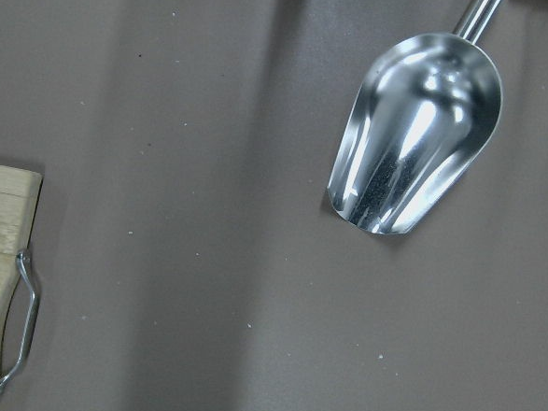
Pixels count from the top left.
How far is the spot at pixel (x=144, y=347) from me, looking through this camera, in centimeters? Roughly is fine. 34 cm
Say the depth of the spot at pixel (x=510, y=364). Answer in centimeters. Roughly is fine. 33 cm
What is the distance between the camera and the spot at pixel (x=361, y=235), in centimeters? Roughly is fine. 34 cm
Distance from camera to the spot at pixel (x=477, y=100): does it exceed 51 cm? no
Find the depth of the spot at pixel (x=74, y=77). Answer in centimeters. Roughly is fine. 35 cm
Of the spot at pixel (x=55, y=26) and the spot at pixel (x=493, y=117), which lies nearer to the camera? the spot at pixel (x=493, y=117)
